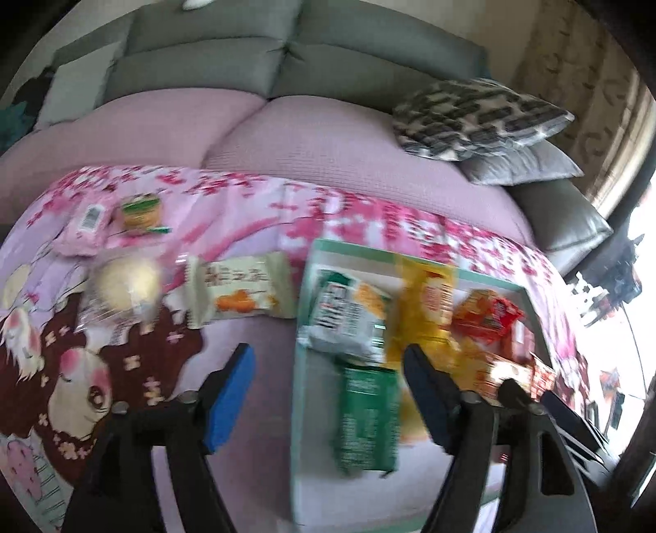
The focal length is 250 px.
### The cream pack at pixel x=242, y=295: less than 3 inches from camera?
nope

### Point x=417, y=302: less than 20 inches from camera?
yep

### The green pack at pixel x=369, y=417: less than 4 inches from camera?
nope

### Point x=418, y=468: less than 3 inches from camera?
nope

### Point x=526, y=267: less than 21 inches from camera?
yep

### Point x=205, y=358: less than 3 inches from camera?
nope

